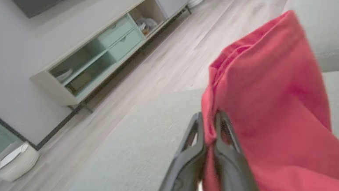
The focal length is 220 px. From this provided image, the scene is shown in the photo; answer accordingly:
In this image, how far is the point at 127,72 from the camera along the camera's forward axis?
2470 mm

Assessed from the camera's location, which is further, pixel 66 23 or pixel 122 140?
pixel 66 23

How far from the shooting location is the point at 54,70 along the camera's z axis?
206.2cm

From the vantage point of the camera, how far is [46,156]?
1.865 m

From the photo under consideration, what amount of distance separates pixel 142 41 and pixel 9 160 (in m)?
1.541

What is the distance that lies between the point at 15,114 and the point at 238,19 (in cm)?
204.2

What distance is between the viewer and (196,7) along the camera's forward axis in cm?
320.9

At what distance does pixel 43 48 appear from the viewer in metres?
2.152

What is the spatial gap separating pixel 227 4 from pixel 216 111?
2.588 m

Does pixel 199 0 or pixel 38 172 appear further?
pixel 199 0

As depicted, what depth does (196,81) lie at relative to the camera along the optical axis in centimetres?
138.5

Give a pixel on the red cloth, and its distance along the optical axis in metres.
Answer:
(277, 110), 0.121 metres

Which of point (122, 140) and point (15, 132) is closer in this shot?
point (122, 140)

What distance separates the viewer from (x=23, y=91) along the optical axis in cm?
204.2

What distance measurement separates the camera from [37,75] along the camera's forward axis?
6.313 ft

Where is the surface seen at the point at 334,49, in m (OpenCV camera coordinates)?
(0.329, -0.093, 0.388)

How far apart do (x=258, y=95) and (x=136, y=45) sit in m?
2.354

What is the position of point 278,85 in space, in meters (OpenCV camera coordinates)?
(0.064, -0.006, 0.119)
